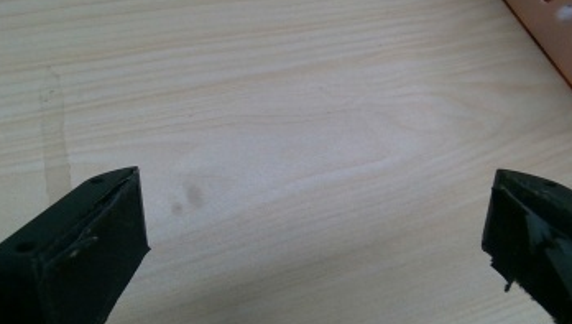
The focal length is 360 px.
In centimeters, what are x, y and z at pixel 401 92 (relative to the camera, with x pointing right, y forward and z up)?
(6.0, 18.5, 3.6)

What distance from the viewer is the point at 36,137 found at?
154mm

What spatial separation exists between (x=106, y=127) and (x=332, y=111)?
0.11 m

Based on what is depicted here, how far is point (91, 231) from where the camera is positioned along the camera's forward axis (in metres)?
0.07

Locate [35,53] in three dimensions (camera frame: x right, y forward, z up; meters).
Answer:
(-0.123, 0.173, 0.054)

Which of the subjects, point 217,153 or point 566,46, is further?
point 566,46

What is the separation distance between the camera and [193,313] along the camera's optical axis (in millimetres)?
131

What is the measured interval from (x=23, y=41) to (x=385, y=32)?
0.19m

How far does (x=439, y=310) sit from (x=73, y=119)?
0.578ft

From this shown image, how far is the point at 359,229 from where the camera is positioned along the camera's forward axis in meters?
0.15

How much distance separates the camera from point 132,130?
0.16 m

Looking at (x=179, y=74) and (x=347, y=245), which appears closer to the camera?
(x=347, y=245)

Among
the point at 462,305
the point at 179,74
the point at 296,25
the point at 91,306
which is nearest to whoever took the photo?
the point at 91,306

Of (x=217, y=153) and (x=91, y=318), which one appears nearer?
(x=91, y=318)

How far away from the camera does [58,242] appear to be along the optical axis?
2.38 inches

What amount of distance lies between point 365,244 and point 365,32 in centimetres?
12.0

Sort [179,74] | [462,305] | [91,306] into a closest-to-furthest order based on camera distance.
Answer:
1. [91,306]
2. [462,305]
3. [179,74]

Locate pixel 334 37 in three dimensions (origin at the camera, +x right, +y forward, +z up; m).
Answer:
(0.027, 0.197, 0.069)

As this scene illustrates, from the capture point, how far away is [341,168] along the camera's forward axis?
0.16m

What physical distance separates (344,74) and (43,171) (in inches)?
5.76

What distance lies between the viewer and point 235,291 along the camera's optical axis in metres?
0.14

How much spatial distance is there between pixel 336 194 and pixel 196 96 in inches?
3.19

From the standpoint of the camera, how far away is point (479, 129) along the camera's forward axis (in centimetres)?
18.0
